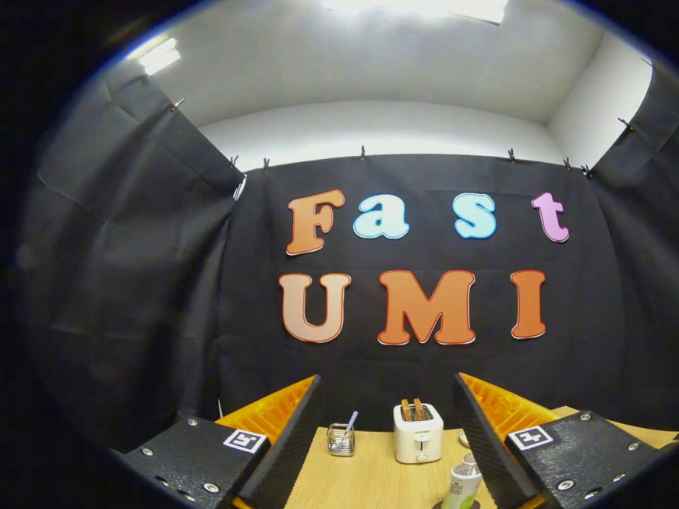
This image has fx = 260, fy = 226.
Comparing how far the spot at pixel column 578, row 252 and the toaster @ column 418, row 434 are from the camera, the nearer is the toaster @ column 418, row 434.
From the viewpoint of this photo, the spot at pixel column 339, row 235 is 95.1 cm away.
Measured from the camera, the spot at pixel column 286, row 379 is 79.7 cm away.
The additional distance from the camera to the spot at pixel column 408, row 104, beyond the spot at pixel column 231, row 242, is 106.1 cm.
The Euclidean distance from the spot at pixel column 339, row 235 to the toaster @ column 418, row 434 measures 77.9 cm.
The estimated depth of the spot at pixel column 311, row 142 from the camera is 198.0 cm.
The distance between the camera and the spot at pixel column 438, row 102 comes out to 202.9 cm.
